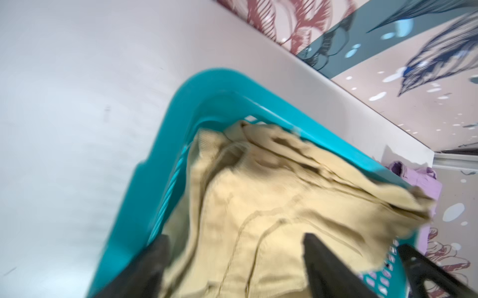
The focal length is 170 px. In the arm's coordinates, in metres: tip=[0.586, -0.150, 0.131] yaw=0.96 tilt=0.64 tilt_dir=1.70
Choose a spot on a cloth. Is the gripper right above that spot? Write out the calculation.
Cloth: at (307, 193)
Spot straight below the gripper: (210, 210)
Gap right in the image: about 0.086 m
Gap up in the image: about 0.006 m
Image right, in the arm's axes = (cos(yaw), sin(yaw)) = (cos(0.96), sin(0.96)) = (0.574, 0.819)
Image up, in the arm's axes = (-sin(yaw), cos(yaw)) = (-0.819, 0.574)
Move = gap right * image right + gap up * image up = 0.086 * (0.574, 0.819) + 0.006 * (-0.819, 0.574) = (0.044, 0.074) m
New position = tip + move = (0.586, -0.150) + (0.044, 0.074) = (0.630, -0.076) m
Length of the move = sqrt(0.044^2 + 0.074^2) = 0.086 m
Lined up (within 0.02 m)? 0.086 >= 0.02, so no
